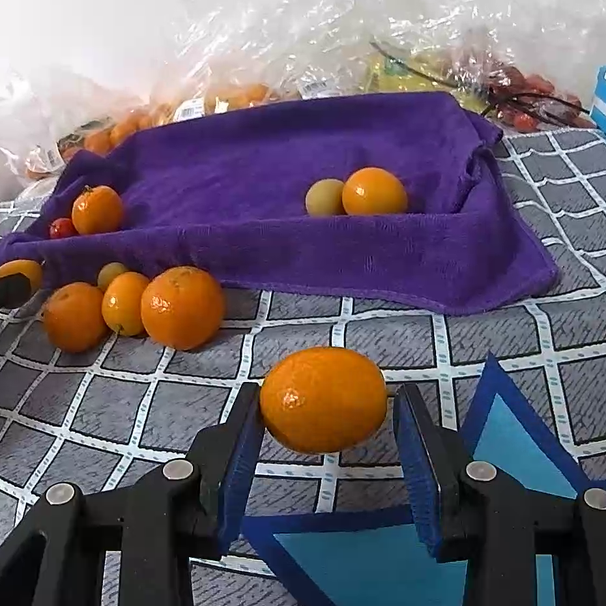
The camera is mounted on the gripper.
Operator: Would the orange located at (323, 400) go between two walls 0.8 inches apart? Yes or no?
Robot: No.
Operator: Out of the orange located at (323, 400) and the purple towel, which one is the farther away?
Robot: purple towel
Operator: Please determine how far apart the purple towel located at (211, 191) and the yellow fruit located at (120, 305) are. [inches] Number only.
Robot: 5.6
